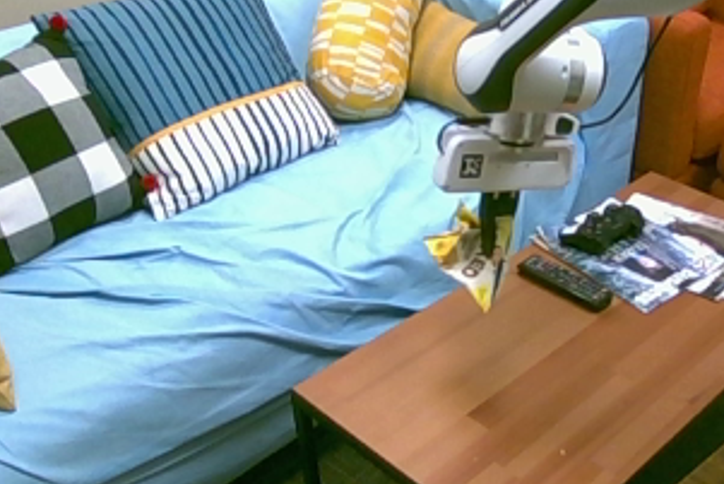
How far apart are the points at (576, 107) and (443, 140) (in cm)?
17.4
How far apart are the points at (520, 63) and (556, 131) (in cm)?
22.5
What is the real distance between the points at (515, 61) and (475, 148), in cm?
20.1
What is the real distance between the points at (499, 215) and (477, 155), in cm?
9.9
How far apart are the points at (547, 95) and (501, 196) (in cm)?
21.1
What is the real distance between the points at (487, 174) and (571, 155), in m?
0.126
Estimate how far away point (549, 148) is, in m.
1.248
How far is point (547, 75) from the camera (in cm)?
105.5
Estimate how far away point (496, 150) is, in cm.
120.7
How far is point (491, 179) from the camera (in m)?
1.221
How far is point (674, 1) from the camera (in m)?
0.920
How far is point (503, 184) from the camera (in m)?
1.234
